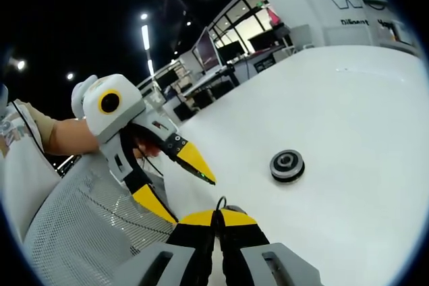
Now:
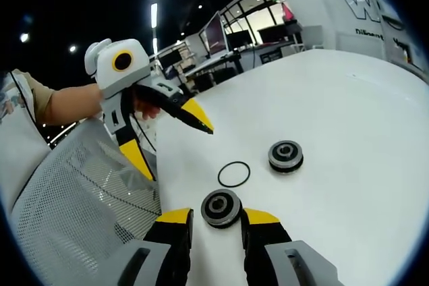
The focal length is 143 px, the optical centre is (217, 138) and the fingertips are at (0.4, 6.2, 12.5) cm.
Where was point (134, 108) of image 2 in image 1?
[137, 143]
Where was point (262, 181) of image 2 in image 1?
[266, 193]
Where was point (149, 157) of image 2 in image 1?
[157, 181]
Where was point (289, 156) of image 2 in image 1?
[290, 165]
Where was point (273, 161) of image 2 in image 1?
[275, 172]
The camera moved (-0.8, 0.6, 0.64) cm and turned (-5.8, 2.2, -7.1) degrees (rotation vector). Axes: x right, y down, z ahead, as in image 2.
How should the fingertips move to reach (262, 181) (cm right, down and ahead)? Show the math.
Same point in image 1: (266, 193)
Lens distortion: too large to triangulate
Depth ≈ 15.5 cm
Right of the camera ≈ 5.3 cm
Down from the camera ≈ 5.0 cm
Offset = (right, down, depth) − fingertips = (5.3, 5.0, 15.5) − (0.4, 6.2, 12.5) = (4.9, -1.2, 3.0) cm
Would closing now pinch that exact spot? no
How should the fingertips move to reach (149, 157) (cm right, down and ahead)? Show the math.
Same point in image 1: (157, 181)
Lens distortion: small
With the camera's turn undone = (157, 181) rotated by (5.8, -2.2, 7.1) degrees = (148, 158)
Parallax in x = 148 − 149 = -1 px, too small to triangulate
Depth ≈ 32.3 cm
Right of the camera ≈ -16.8 cm
Down from the camera ≈ 4.7 cm
Offset = (right, down, depth) − fingertips = (-16.8, 4.7, 32.3) − (0.4, 6.2, 12.5) = (-17.2, -1.5, 19.8) cm
Would closing now pinch that exact spot? no
